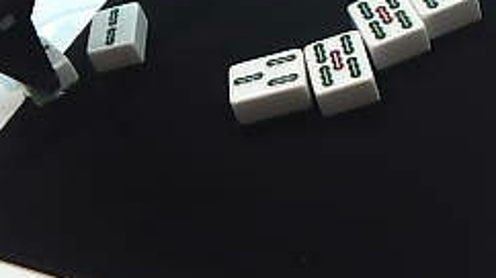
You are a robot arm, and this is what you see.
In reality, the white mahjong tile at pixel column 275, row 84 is 1.7 inches wide.
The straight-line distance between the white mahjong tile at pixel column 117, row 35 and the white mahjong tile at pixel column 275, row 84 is 5.1 inches.
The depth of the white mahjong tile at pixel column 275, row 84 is 20.0 inches.
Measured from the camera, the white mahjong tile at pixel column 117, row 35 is 23.1 inches away.
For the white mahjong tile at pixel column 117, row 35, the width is 1.5 inches.
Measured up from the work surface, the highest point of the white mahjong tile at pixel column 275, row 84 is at 1.0 inches.
